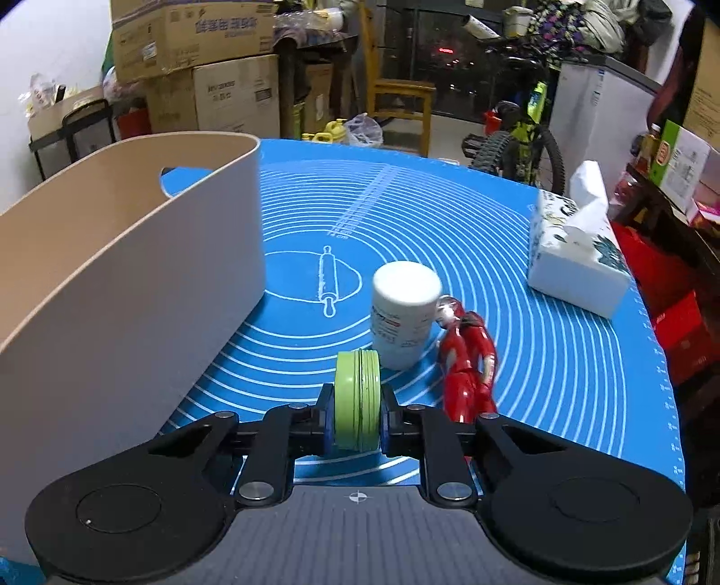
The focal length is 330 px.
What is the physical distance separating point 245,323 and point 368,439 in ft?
0.474

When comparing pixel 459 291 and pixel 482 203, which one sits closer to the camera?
pixel 459 291

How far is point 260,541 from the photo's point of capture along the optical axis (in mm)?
44

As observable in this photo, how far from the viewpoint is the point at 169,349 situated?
5.87 inches

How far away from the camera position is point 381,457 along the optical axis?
0.546 feet

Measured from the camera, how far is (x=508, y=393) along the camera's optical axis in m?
0.195

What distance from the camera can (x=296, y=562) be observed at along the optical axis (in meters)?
0.040

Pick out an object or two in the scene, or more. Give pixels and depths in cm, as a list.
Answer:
- blue mat [450,216]: 34.8 cm
- bin [112,288]: 10.1 cm
- white tissue box [580,256]: 22.5 cm
- white bottle [405,326]: 17.5 cm
- round green tin [357,400]: 12.2 cm

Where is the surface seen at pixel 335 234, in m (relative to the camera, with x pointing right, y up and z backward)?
(-0.022, 0.079, -0.314)

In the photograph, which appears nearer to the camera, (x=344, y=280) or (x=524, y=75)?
(x=344, y=280)

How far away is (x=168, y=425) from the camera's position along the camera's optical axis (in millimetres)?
169

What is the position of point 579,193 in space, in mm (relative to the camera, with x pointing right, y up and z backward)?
(207, 116, -250)

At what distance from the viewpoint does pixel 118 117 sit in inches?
27.18

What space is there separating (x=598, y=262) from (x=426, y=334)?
0.555 ft

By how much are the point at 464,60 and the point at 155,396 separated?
312.7 cm

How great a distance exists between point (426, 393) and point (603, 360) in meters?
0.155

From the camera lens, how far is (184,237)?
13.3 centimetres

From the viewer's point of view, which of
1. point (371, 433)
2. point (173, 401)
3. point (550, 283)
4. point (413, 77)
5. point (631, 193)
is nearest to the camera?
point (371, 433)
